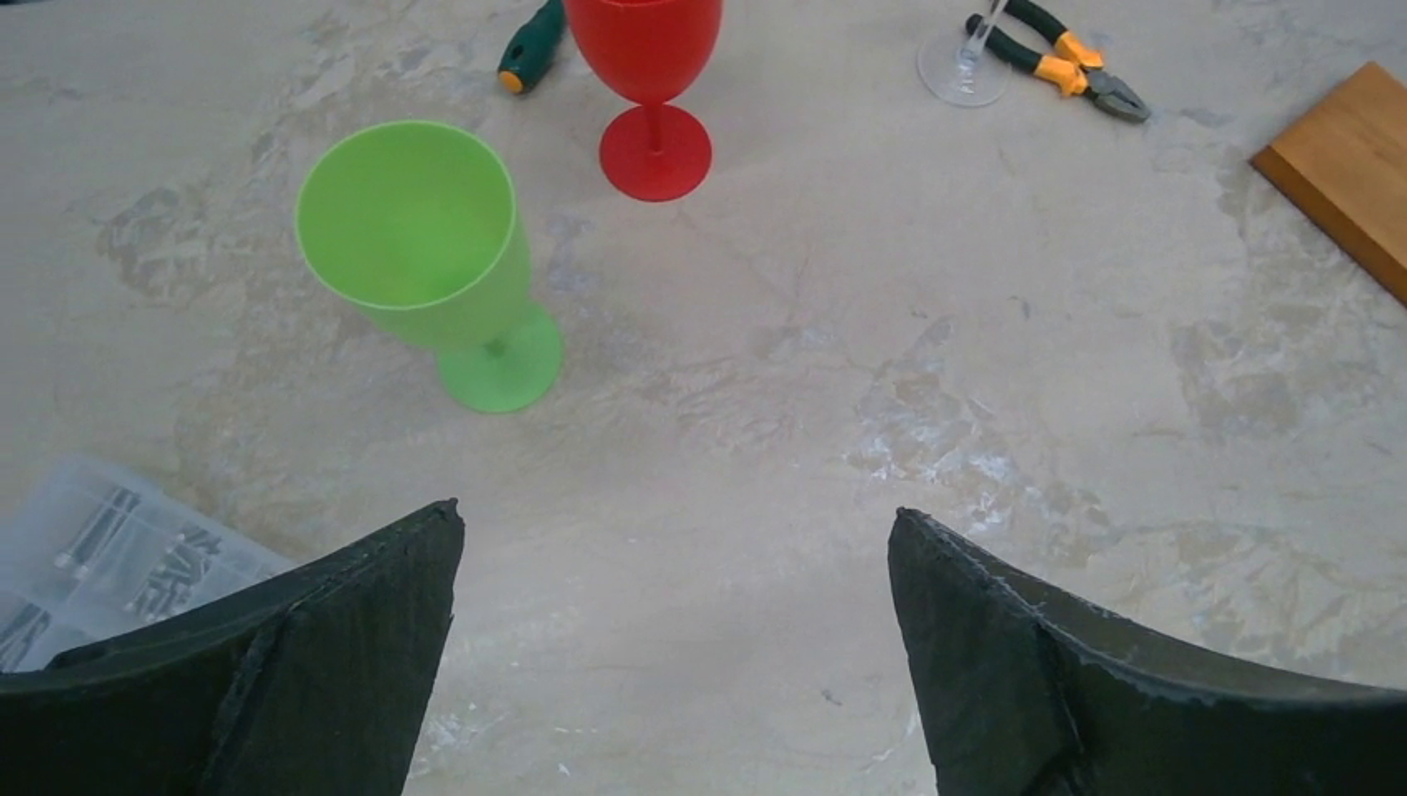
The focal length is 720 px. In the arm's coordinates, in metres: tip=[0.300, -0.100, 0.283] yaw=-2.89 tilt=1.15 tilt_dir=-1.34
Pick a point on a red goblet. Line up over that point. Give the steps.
Red goblet: at (647, 40)
Going straight down, the gripper lands at: (677, 591)
Error right in the image ≈ -0.017 m
Error up in the image ≈ 0.240 m
Image right, in the arm's axes = (cos(yaw), sin(yaw)) = (cos(-2.89), sin(-2.89)) = (-0.969, -0.249)
Image up, in the arm's axes = (-sin(yaw), cos(yaw)) = (0.249, -0.969)
Move = error right · image right + error up · image up = -0.017 · (-0.969, -0.249) + 0.240 · (0.249, -0.969) = (0.076, -0.228) m
Goal = tip + move = (0.300, -0.100) + (0.076, -0.228) = (0.376, -0.328) m
Distance to move = √(0.076² + (-0.228)²) = 0.240 m
Lined up to begin with (within 0.02 m)? 0.240 ≥ 0.02, so no
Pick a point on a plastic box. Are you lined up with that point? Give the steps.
Plastic box: at (115, 559)
Going straight down, the gripper lands at: (677, 591)
Error right in the image ≈ -0.298 m
Error up in the image ≈ 0.013 m
Image right, in the arm's axes = (cos(yaw), sin(yaw)) = (cos(-2.89), sin(-2.89)) = (-0.969, -0.249)
Image up, in the arm's axes = (-sin(yaw), cos(yaw)) = (0.249, -0.969)
Move = error right · image right + error up · image up = -0.298 · (-0.969, -0.249) + 0.013 · (0.249, -0.969) = (0.292, 0.062) m
Goal = tip + move = (0.300, -0.100) + (0.292, 0.062) = (0.592, -0.038) m
Distance to move = √(0.292² + 0.062²) = 0.299 m
Lined up (within 0.02 m)? 0.299 ≥ 0.02, so no
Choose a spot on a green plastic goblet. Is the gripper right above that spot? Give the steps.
Green plastic goblet: at (412, 241)
Going straight down, the gripper lands at: (677, 591)
Error right in the image ≈ -0.126 m
Error up in the image ≈ 0.151 m
Image right, in the arm's axes = (cos(yaw), sin(yaw)) = (cos(-2.89), sin(-2.89)) = (-0.969, -0.249)
Image up, in the arm's axes = (-sin(yaw), cos(yaw)) = (0.249, -0.969)
Move = error right · image right + error up · image up = -0.126 · (-0.969, -0.249) + 0.151 · (0.249, -0.969) = (0.160, -0.115) m
Goal = tip + move = (0.300, -0.100) + (0.160, -0.115) = (0.460, -0.215) m
Distance to move = √(0.160² + (-0.115)²) = 0.197 m
Lined up (within 0.02 m)? 0.197 ≥ 0.02, so no
